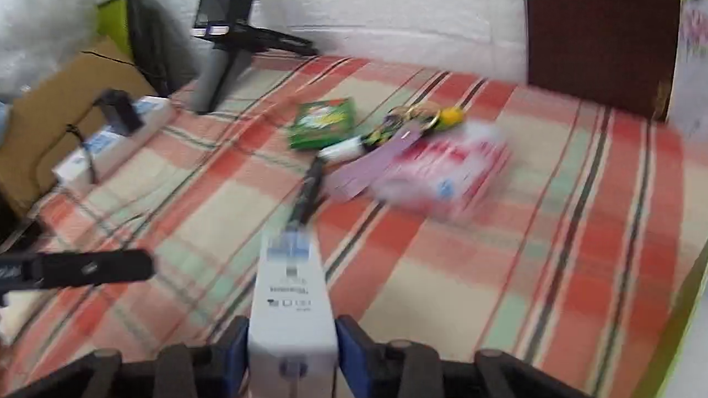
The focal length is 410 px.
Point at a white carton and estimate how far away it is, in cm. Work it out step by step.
Pixel: (291, 336)
Edges: (248, 333), (336, 333)
Apparent size = 336 - 248 = 88 px
Actual size ≈ 2.5 cm
Depth = focal length · actual size / apparent size = 410 · 2.5 / 88 = 11.6 cm
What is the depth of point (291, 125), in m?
0.439
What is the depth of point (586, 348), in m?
0.193
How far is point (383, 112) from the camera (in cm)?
41.3
